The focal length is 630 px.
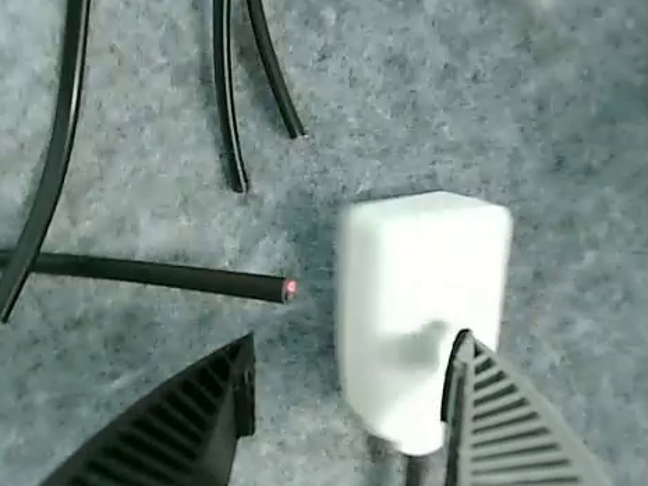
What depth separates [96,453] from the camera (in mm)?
90

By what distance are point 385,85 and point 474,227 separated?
0.038 meters

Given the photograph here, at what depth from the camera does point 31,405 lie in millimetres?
162

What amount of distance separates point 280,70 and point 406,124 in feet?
0.103

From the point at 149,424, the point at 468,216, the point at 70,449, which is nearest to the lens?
the point at 149,424

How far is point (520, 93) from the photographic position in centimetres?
14.4

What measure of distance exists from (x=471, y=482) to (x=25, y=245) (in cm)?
12.0

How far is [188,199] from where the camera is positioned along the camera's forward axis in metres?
0.152

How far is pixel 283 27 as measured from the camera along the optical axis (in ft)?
0.476

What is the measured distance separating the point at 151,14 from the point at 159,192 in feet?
0.135

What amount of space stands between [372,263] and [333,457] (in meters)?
0.054

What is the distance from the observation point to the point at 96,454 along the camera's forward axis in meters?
0.090

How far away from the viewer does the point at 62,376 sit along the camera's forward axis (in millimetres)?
160

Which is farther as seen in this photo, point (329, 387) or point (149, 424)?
point (329, 387)

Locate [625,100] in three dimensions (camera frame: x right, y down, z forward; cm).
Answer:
(6.5, -3.1, 14.3)

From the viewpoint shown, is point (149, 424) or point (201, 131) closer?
point (149, 424)

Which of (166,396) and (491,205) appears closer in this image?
(166,396)

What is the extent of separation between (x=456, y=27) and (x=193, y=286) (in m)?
0.084

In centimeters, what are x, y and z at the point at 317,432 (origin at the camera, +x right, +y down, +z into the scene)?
(-0.2, 4.8, 15.8)

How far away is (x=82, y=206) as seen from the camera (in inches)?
6.04

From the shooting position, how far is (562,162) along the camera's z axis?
0.146m

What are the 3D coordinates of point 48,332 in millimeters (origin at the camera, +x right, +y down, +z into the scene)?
(-71, 23, 158)

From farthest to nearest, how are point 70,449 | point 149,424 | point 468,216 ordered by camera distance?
point 70,449, point 468,216, point 149,424
